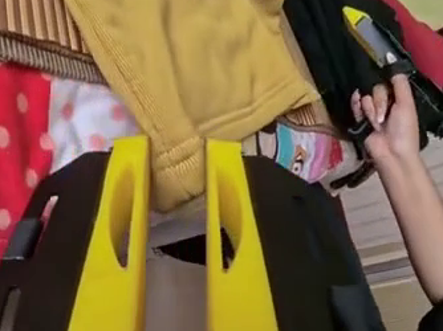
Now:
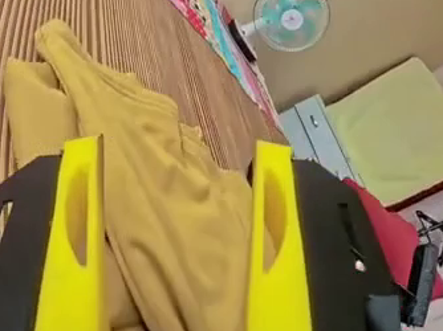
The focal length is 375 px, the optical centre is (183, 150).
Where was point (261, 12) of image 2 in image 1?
out of view
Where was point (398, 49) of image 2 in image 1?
out of view
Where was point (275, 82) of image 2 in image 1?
out of view
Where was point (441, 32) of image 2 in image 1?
out of view
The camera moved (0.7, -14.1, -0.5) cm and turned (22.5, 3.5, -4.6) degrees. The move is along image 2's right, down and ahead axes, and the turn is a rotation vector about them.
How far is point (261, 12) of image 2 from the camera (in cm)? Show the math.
In image 1: out of view, so can't triangulate
Depth ~ 205.9 cm
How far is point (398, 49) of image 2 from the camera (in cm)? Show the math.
In image 1: out of view, so can't triangulate
Depth ~ 295.5 cm
